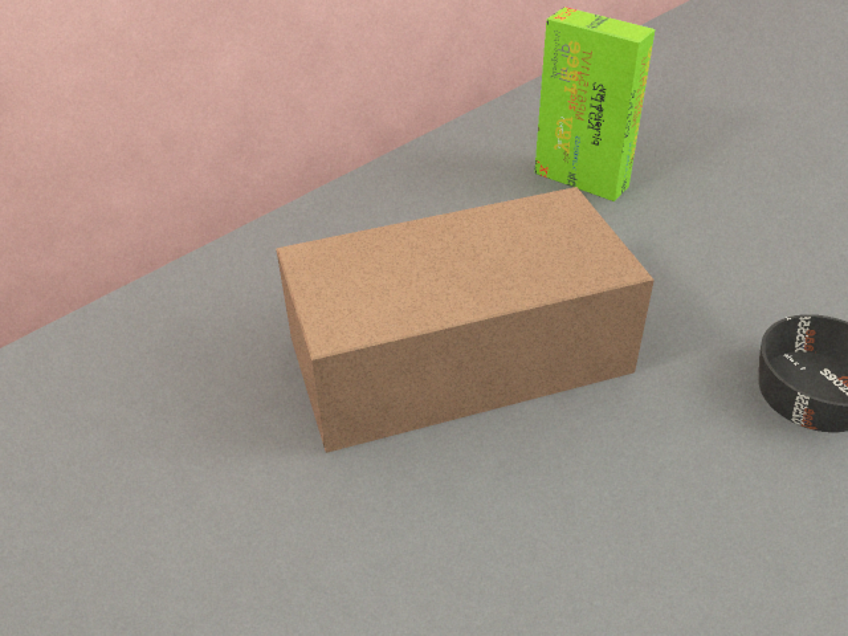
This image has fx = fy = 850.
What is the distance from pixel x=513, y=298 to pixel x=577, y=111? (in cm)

17.7

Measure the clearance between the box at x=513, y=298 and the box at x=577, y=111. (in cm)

7.8

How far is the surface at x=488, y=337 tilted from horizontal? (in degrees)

90

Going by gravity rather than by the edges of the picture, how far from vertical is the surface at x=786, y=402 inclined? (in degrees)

11

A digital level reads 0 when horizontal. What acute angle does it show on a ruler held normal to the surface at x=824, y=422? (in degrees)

12

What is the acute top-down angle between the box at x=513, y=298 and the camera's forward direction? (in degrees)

73

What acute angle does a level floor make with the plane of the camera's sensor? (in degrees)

48

